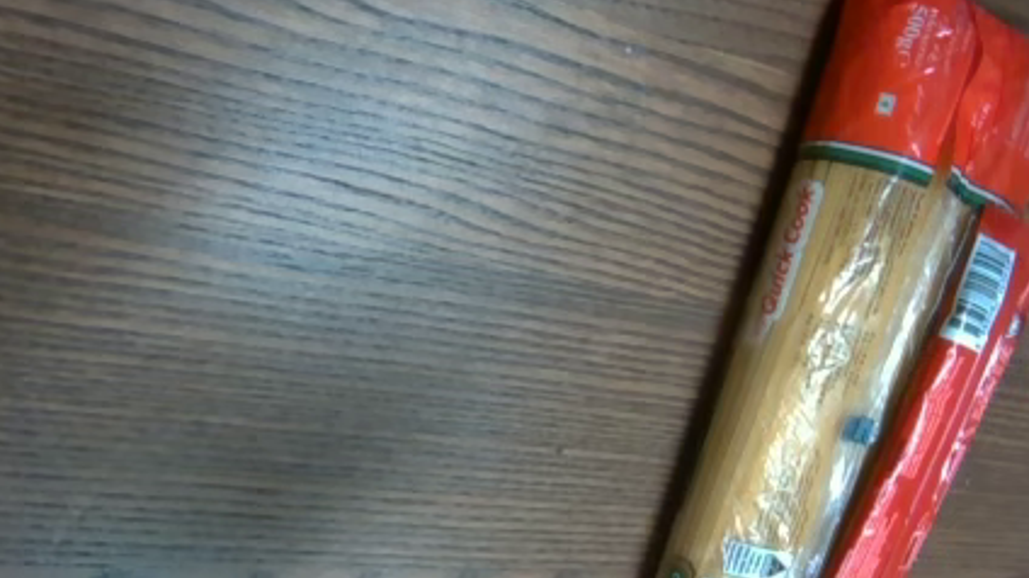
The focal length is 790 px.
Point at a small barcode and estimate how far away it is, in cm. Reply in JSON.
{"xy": [984, 285], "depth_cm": 23.5}
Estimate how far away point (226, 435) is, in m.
0.206
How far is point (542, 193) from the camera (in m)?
0.222
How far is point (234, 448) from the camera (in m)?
0.207
